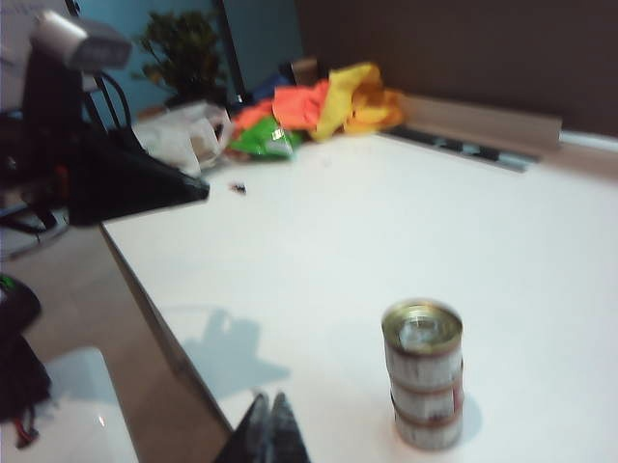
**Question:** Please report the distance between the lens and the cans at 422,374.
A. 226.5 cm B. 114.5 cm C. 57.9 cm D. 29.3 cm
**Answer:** D. 29.3 cm

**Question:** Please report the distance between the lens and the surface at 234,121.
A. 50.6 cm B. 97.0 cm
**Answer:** B. 97.0 cm

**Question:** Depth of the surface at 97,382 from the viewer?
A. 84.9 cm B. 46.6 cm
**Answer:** B. 46.6 cm

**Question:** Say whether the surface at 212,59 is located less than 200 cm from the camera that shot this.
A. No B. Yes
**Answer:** B. Yes

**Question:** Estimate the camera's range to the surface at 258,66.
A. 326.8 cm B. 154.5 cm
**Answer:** A. 326.8 cm

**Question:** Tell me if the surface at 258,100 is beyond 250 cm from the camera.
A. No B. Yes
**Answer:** A. No

